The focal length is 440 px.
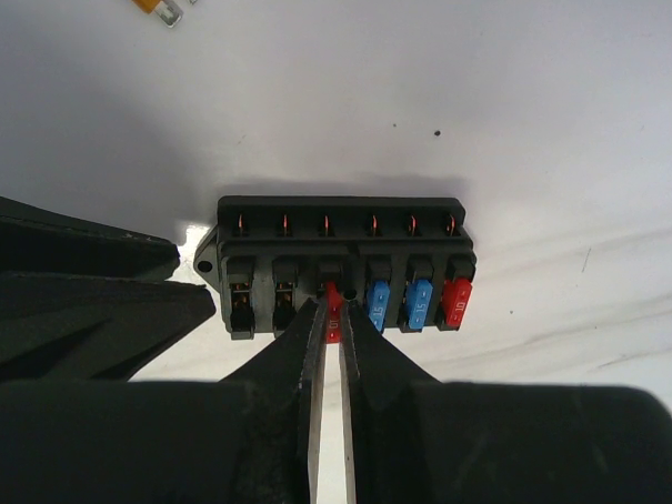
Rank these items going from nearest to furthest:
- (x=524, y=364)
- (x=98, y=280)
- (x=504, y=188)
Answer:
(x=98, y=280) < (x=504, y=188) < (x=524, y=364)

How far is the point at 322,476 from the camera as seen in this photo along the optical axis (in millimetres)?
273

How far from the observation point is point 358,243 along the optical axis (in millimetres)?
155

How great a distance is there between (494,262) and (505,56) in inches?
3.42

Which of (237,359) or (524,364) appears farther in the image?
(524,364)

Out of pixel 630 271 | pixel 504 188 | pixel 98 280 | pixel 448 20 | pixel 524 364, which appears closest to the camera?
pixel 98 280

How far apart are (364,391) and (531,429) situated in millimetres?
44

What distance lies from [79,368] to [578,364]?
242 millimetres

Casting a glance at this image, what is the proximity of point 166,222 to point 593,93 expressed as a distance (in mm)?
166

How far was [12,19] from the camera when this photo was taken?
0.413 feet

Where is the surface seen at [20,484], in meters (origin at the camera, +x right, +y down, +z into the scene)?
(-0.021, 0.015, 0.029)

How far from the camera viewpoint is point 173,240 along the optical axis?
171 mm

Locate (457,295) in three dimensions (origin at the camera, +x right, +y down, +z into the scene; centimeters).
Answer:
(4.3, 1.6, 15.4)

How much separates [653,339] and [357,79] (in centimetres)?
22.0

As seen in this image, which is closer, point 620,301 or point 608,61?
point 608,61

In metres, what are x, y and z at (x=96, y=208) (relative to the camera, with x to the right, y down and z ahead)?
(-0.088, -0.016, 0.160)

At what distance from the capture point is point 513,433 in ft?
0.10

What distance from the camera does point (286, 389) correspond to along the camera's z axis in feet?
0.24

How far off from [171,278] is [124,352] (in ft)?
0.17

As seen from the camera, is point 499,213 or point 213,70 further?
point 499,213

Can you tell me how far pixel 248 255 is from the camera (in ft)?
0.48

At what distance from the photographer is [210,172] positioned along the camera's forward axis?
0.516 ft

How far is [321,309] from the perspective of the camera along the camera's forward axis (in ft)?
0.44
